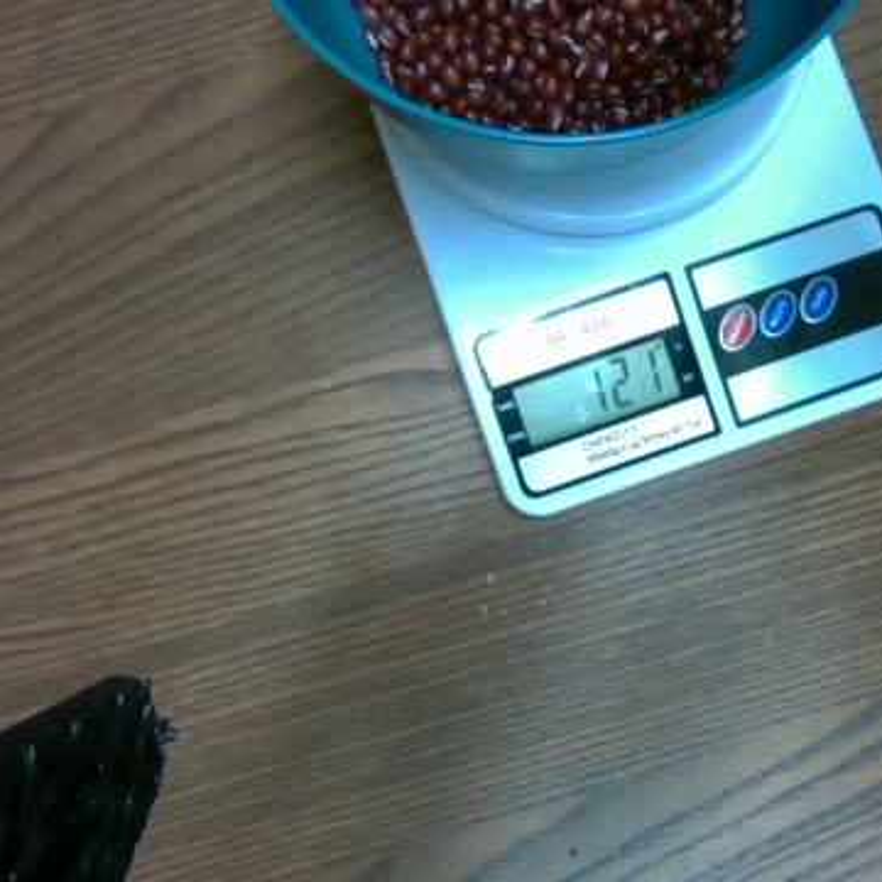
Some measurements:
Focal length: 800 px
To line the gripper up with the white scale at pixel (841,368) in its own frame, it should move 10 cm right and 2 cm down.
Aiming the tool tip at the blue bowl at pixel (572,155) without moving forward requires 1 cm right and 5 cm up.
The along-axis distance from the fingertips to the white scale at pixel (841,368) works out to 18 cm.
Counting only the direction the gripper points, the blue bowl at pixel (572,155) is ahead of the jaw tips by 14 cm.
